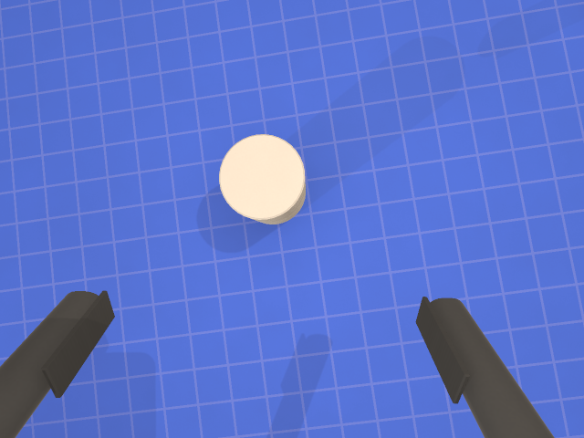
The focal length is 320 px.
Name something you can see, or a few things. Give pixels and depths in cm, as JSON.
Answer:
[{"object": "cylinder", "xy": [264, 179], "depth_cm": 14.5}]

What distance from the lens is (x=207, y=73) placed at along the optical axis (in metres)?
0.20

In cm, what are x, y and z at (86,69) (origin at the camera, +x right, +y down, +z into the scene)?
(-13.1, -9.5, 20.3)

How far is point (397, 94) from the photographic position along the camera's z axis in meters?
0.19

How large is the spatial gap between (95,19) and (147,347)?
0.21 meters

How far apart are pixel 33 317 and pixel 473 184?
0.28 m

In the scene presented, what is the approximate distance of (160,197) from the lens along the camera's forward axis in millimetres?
195

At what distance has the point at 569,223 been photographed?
182 mm

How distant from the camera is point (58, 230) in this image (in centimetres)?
19.7

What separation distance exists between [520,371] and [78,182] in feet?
0.93

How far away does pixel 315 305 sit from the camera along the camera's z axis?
186mm

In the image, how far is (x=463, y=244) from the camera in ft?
0.60

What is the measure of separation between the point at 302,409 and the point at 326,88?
0.19 m

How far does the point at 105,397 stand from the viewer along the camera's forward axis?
189mm

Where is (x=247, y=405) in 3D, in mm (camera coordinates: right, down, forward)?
(-26, 108, 184)
